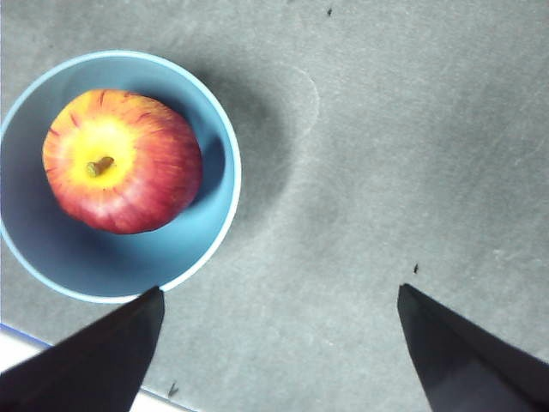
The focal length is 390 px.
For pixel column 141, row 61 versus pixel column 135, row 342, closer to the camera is pixel column 135, row 342.
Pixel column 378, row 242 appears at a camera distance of 23 centimeters.
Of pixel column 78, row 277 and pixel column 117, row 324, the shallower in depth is pixel column 117, row 324.
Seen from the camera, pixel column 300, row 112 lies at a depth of 24 centimeters.
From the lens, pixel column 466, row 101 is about 24 centimeters away.
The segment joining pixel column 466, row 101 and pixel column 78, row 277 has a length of 24 centimeters.
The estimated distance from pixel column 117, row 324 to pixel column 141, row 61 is 14 centimeters.
